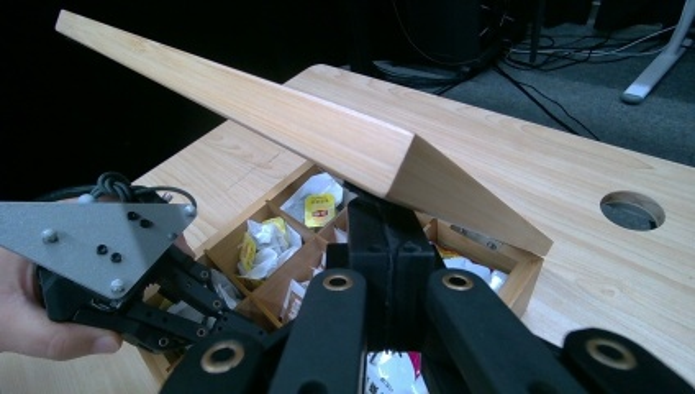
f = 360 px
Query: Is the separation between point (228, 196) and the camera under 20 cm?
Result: No.
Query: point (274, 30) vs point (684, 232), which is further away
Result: Point (274, 30).
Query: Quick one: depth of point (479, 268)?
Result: 25.0 cm.
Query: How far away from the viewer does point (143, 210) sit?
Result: 18.6 cm.
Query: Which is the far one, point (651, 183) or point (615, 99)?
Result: Point (615, 99).
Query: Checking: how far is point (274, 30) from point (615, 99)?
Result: 137.8 cm.
